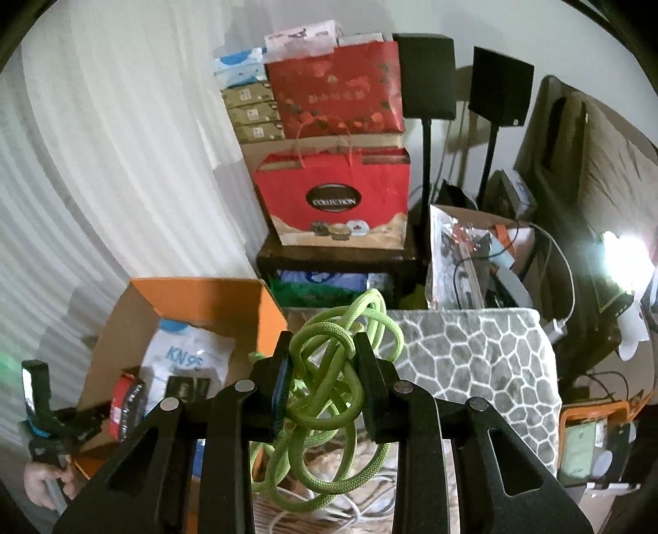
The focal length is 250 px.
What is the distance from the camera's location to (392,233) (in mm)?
591

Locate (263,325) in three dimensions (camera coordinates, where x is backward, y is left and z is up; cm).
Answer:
(-23.3, 5.7, -5.2)

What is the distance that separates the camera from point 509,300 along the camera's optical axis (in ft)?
1.524

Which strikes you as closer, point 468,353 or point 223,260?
point 468,353

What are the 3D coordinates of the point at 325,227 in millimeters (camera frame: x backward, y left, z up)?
(-609, -6, 106)

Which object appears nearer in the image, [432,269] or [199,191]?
[199,191]

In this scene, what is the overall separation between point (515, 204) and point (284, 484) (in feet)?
3.021

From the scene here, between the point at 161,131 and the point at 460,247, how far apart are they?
26.92 inches

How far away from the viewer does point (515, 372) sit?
227mm

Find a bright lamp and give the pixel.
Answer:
(625,247)

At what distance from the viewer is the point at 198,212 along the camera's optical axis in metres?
0.430

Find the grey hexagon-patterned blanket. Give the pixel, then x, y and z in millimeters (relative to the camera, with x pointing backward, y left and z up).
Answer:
(473, 362), at (-251, -182, -110)

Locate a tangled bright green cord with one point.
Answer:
[329,382]

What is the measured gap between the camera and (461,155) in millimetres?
800

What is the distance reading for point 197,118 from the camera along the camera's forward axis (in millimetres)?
437

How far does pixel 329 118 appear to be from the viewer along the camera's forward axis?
47.7 centimetres

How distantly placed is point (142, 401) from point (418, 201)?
3.695 feet

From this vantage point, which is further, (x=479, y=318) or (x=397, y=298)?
(x=397, y=298)

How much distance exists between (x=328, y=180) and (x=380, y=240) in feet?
0.685

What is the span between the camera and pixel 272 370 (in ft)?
0.279
